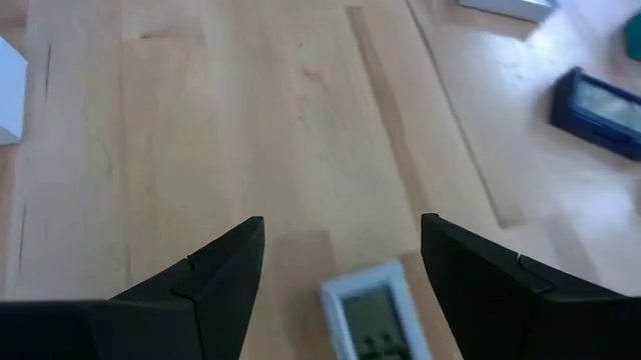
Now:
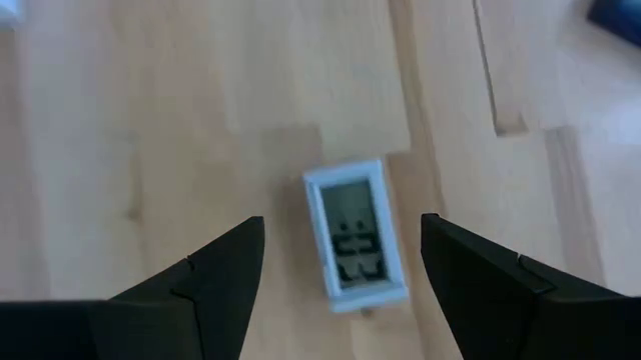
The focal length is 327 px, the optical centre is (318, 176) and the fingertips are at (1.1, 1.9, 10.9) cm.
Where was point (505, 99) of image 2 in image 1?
[500, 194]
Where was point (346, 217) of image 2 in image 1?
[370, 329]
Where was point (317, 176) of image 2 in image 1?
[335, 284]
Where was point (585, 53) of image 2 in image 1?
[553, 149]
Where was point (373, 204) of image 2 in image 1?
[397, 312]
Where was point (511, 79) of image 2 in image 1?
[501, 175]
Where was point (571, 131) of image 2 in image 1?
[566, 219]
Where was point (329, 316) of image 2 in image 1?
out of view
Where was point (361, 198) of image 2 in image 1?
[383, 308]
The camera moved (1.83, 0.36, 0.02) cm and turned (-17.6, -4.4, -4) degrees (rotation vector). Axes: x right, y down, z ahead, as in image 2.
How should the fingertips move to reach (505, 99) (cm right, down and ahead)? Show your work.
In image 1: (500, 194)
Lens distortion: small
With the camera's turn undone = (500, 194) rotated by (17.6, 4.4, 4) degrees = (542, 105)
Disparity in x = 542 - 505 = 37 px
Pixels from centre = 542 - 318 = 224 px
Depth = (focal length * move right - pixels from centre * move ahead) / disparity = (327 * 1.83 - 224 * 0.02) / 37 = (598.41 - 4.48) / 37 = 593.93 / 37 = 16.1 cm
Right of the camera = (x - centre x) * depth / focal length = (505 - 318) * 16.1 / 327 = 9.2 cm
Down from the camera = (y - centre y) * depth / focal length = (99 - 176) * 16.1 / 327 = -3.8 cm
Offset = (right, down, depth) - fingertips = (9.2, -3.8, 16.1) - (1.1, 1.9, 10.9) = (8.1, -5.7, 5.2) cm
Between the fingers? no
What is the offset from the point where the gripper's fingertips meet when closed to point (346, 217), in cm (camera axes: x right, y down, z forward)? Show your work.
In image 1: (370, 329)
Lens distortion: small
With the camera's turn undone = (370, 329) rotated by (17.6, 4.4, 4) degrees = (384, 224)
Disparity in x = 384 - 346 = 38 px
Pixels from centre = 384 - 318 = 66 px
Depth = (focal length * move right - pixels from centre * move ahead) / disparity = (327 * 1.83 - 66 * 0.02) / 38 = (598.41 - 1.32) / 38 = 597.09 / 38 = 15.7 cm
Right of the camera = (x - centre x) * depth / focal length = (346 - 318) * 15.7 / 327 = 1.3 cm
Down from the camera = (y - centre y) * depth / focal length = (217 - 176) * 15.7 / 327 = 2.0 cm
Offset = (right, down, depth) - fingertips = (1.3, 2.0, 15.7) - (1.1, 1.9, 10.9) = (0.2, 0.1, 4.8) cm
Between the fingers? no
